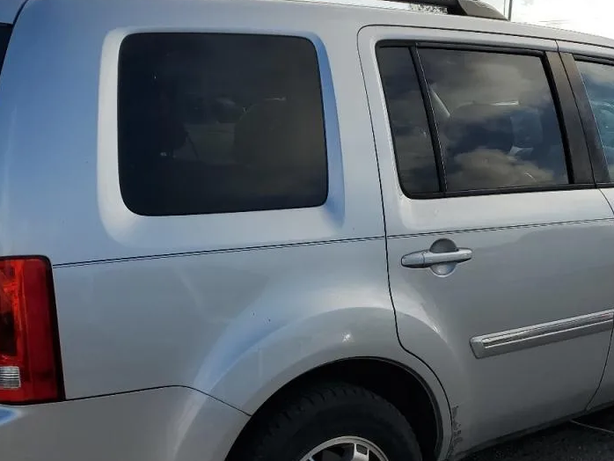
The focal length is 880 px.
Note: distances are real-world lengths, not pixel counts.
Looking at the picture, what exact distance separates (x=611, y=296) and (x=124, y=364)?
1984mm

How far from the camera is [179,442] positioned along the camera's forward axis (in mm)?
2234

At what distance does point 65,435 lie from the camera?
6.94 ft

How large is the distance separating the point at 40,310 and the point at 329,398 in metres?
0.86

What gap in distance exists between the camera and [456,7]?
3364mm

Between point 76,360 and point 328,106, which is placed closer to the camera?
point 76,360

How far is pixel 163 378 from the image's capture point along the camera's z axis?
220 centimetres

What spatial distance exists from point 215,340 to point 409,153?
929 millimetres

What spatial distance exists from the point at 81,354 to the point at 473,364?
4.51 ft

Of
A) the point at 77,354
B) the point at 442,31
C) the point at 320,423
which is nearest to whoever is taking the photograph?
the point at 77,354

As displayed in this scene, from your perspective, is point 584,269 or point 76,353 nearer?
point 76,353

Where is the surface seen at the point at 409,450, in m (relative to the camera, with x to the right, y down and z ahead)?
(0.32, 0.69, 2.71)

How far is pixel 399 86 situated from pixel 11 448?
1.59 meters

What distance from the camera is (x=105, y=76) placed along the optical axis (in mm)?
2241

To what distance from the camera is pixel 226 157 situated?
2417 mm

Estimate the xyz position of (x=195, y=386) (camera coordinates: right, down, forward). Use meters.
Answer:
(-0.28, 0.40, 2.23)

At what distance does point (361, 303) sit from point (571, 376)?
1.18 meters

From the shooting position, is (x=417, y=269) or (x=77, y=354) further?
(x=417, y=269)

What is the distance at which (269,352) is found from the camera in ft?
7.64

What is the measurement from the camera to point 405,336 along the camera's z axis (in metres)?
2.65

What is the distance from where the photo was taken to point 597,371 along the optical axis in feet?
11.1

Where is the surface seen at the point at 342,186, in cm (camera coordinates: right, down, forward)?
(10, -13, 259)

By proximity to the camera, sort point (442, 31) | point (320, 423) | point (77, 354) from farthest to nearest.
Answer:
point (442, 31) → point (320, 423) → point (77, 354)
